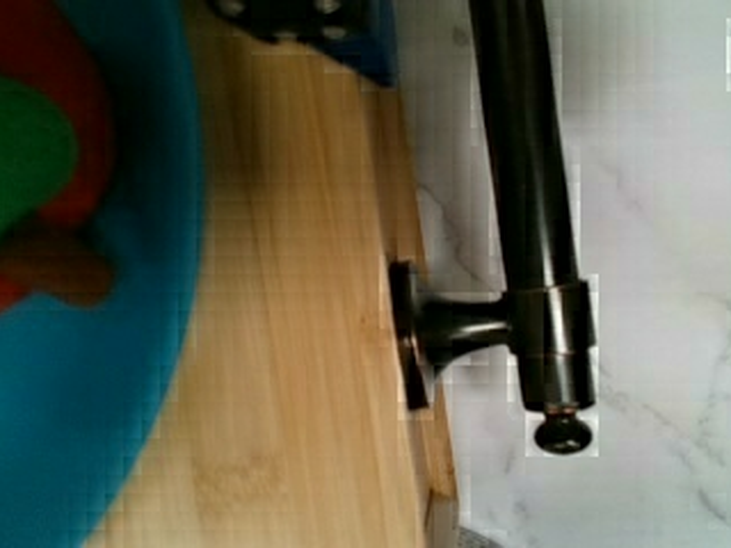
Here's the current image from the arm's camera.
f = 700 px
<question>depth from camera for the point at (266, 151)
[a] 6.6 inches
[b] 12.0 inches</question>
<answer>a</answer>
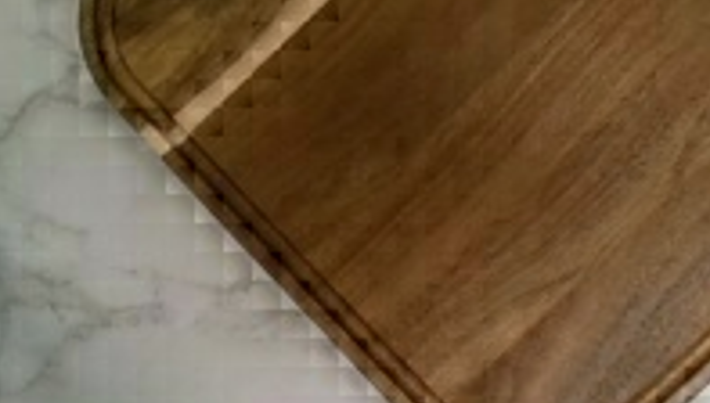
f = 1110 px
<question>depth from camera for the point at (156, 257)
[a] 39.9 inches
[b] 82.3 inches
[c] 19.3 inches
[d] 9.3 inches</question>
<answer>c</answer>
